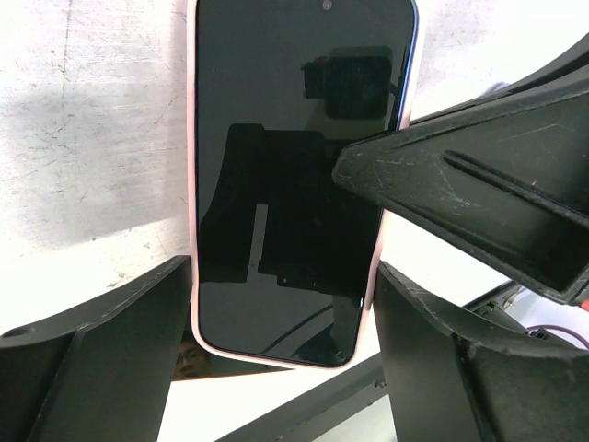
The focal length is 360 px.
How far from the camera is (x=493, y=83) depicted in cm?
24.6

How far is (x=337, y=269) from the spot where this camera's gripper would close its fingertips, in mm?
23

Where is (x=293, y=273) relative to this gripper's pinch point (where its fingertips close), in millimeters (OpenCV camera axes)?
(5, 3, -1)

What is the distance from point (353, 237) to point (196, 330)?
3.16 inches

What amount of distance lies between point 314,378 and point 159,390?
0.880 ft

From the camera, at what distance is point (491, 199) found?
0.360 feet

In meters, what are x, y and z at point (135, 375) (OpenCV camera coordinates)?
(-0.043, 0.041, 0.097)

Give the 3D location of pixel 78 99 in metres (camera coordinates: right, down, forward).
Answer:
(-0.074, -0.043, 0.123)

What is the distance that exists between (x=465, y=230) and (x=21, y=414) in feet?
0.387

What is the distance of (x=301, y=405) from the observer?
37.4 centimetres

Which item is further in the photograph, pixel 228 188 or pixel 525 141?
pixel 228 188

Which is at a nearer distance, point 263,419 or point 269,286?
point 269,286

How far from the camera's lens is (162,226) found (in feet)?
0.553

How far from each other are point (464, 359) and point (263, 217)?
0.294ft

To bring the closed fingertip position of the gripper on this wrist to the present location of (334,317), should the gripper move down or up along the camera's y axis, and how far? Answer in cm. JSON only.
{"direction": "down", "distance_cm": 2.2}

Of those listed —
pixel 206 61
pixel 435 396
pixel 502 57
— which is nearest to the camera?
pixel 435 396

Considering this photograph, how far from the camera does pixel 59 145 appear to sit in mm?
128

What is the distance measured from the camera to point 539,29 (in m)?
0.239

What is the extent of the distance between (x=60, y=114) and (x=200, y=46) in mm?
54

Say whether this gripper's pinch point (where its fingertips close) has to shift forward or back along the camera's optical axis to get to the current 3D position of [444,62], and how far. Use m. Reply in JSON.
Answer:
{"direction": "forward", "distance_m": 0.059}

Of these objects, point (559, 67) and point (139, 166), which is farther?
point (139, 166)

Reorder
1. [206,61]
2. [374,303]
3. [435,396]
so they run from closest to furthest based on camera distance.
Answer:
[435,396]
[206,61]
[374,303]

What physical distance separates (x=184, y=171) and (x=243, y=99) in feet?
0.163

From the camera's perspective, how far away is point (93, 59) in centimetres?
11.9

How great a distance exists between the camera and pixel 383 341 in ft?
0.422

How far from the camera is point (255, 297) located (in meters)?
0.154

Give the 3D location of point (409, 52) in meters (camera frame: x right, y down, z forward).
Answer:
(0.039, -0.057, 0.119)
